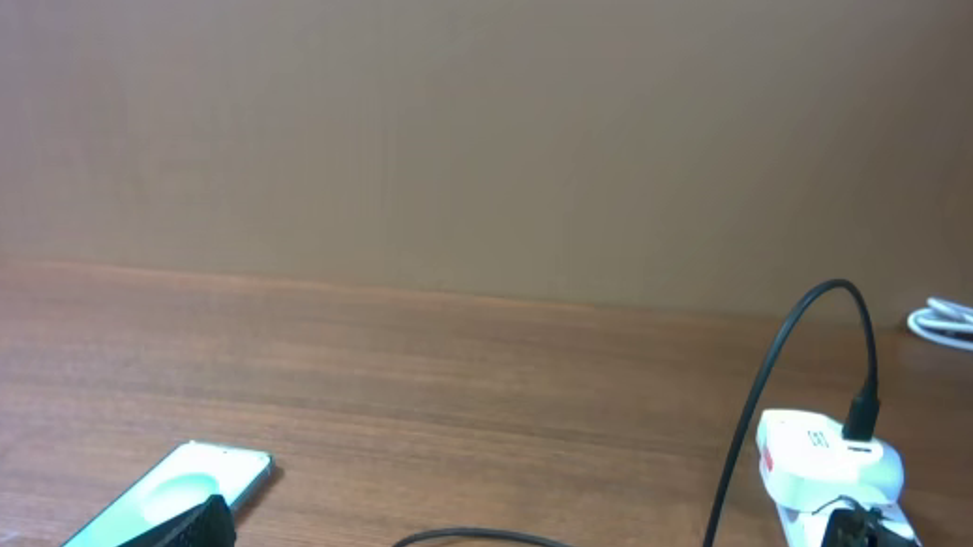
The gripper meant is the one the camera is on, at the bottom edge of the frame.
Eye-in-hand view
The horizontal offset in the image from the tool tip to the phone is twenty centimetres to the left.
Moving straight along its axis, the tool tip reaches the level of the phone after twenty-two centimetres.
